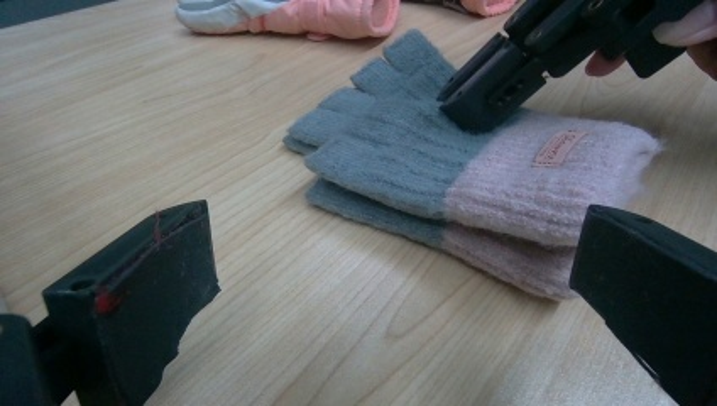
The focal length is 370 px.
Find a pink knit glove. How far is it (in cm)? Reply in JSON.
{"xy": [347, 19], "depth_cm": 27.8}
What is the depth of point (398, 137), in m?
0.170
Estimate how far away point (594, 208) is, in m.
0.082
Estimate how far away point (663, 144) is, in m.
0.199
